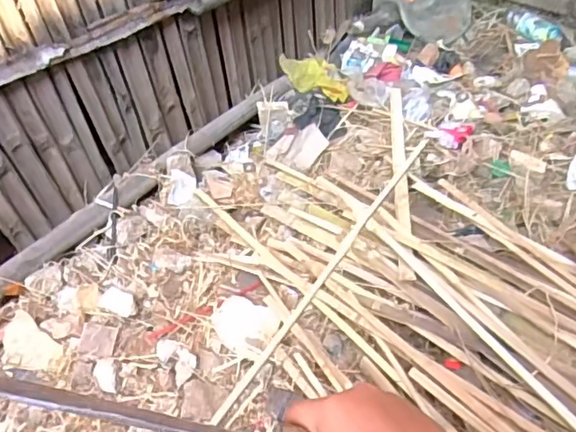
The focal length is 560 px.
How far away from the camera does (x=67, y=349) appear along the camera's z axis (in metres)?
0.870

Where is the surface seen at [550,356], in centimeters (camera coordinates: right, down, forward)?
(38.0, 20.4, 80.7)

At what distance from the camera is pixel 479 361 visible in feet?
2.660

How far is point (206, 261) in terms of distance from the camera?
1005mm

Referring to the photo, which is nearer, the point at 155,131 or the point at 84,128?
the point at 84,128

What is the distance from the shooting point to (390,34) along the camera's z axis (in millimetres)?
1451

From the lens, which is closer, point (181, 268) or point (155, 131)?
point (181, 268)

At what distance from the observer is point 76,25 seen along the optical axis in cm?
91.3

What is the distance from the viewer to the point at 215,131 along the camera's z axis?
1.225m

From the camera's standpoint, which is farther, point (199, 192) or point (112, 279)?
point (199, 192)

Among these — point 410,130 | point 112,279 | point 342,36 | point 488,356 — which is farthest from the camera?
point 342,36

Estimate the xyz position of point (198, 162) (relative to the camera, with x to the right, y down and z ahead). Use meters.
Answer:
(-0.193, -0.114, 1.195)

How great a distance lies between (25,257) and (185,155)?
0.357 metres

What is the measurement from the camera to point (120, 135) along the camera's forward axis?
1056mm

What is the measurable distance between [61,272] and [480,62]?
1.048 m

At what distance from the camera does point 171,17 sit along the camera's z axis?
3.445ft

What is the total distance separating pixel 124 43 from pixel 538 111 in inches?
34.44

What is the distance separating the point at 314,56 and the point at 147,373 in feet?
2.954

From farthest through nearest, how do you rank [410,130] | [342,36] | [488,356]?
1. [342,36]
2. [410,130]
3. [488,356]

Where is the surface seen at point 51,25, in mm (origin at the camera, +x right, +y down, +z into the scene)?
(-375, -303, 883)

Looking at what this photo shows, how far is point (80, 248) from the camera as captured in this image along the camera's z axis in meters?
1.000

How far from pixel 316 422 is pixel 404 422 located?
0.187 ft

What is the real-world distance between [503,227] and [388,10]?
0.753m
